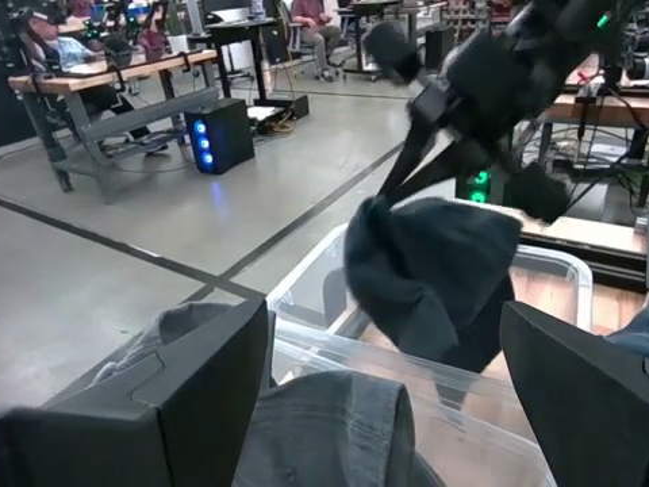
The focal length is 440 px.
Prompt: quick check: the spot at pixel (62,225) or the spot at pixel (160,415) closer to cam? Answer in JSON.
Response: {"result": "spot at pixel (160,415)"}

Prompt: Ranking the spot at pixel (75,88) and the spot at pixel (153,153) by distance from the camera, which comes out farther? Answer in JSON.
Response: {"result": "spot at pixel (153,153)"}

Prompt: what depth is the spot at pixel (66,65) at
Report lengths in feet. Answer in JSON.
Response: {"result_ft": 10.3}

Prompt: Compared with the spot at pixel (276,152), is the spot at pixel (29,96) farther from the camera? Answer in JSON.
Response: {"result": false}

